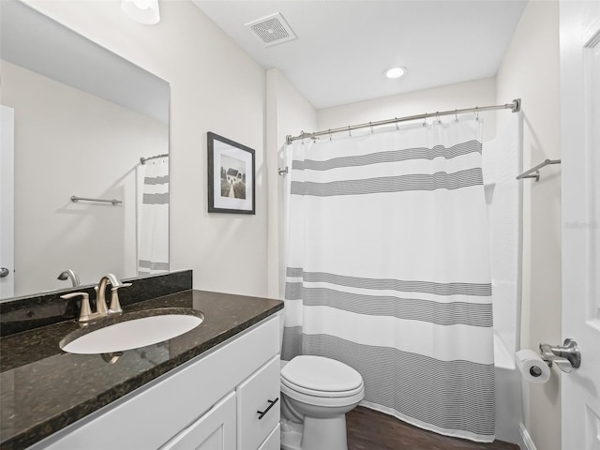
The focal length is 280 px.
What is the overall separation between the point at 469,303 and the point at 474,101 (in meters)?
1.79

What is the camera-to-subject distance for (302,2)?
1533 millimetres

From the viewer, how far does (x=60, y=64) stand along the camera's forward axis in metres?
1.00

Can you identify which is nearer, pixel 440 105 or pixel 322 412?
pixel 322 412

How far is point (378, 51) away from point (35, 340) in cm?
235

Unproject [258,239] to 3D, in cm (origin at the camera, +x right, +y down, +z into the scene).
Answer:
(-32, 11, 210)

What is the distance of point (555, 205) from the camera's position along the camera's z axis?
121cm

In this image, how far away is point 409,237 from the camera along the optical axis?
5.78 ft

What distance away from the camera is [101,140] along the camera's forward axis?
1094 mm

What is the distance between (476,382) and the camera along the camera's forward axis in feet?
5.13

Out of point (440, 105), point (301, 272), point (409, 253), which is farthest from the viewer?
point (440, 105)

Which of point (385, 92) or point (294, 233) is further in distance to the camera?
point (385, 92)

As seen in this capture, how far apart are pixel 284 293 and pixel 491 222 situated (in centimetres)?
174

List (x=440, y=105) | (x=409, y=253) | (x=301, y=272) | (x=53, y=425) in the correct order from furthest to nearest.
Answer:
(x=440, y=105) > (x=301, y=272) > (x=409, y=253) > (x=53, y=425)

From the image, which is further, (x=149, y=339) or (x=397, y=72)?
(x=397, y=72)

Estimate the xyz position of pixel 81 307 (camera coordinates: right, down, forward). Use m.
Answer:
(-0.78, 0.29, 0.98)

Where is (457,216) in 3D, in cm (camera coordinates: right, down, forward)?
(93, -5, 163)

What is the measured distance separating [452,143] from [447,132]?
8cm

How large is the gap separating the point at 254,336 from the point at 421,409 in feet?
4.43

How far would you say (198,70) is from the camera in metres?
1.59

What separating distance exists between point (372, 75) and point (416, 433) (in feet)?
8.43

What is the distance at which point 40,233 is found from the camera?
927 millimetres

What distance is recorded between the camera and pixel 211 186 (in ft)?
5.39
